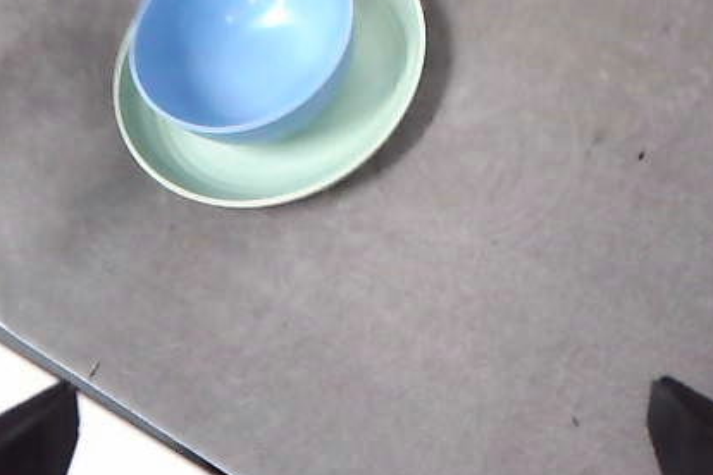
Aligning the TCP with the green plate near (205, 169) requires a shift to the left.
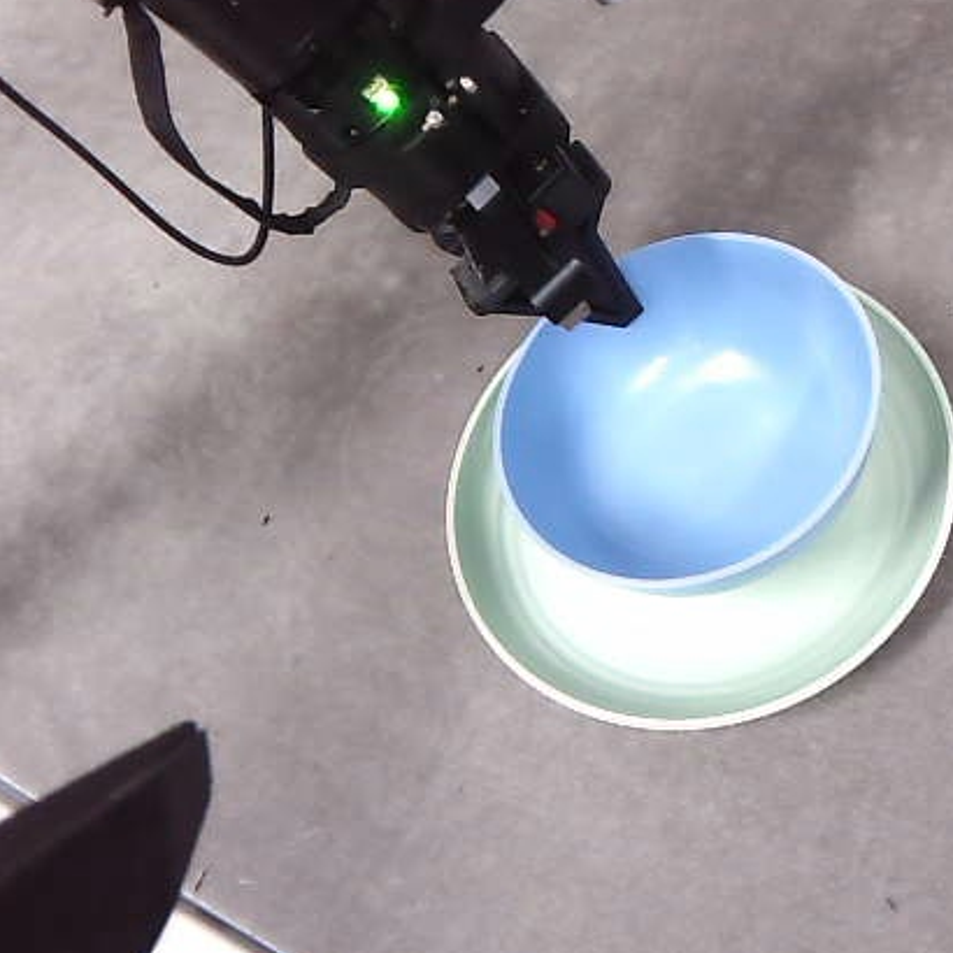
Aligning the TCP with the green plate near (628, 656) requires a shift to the right.
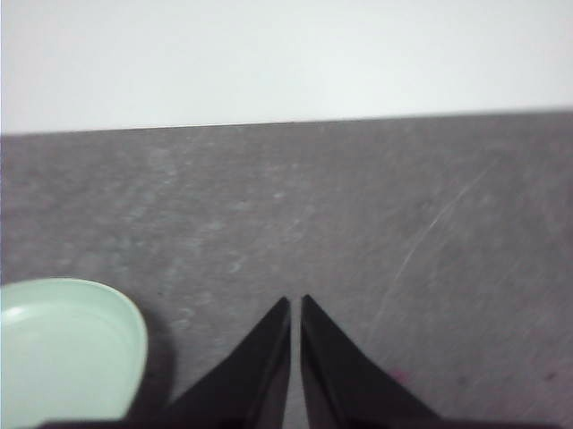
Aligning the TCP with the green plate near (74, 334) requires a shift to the left.
